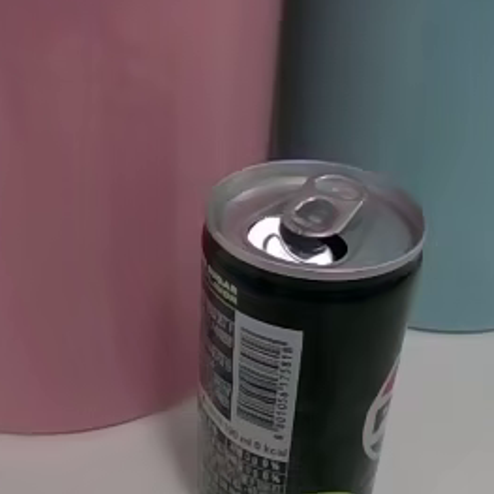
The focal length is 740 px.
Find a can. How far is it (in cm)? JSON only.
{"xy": [310, 359], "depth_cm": 16.4}
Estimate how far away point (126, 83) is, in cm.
18.9
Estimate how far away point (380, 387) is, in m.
0.18
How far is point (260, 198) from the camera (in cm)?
17.8
